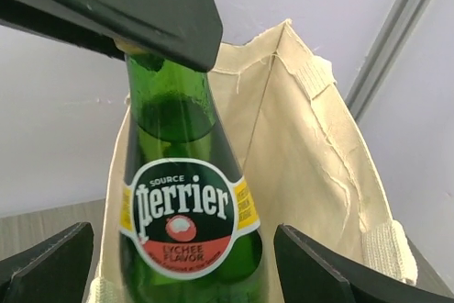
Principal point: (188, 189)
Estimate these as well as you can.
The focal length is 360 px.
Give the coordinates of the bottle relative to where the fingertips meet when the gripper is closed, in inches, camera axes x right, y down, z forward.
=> (0.2, 0.3, -1.2)
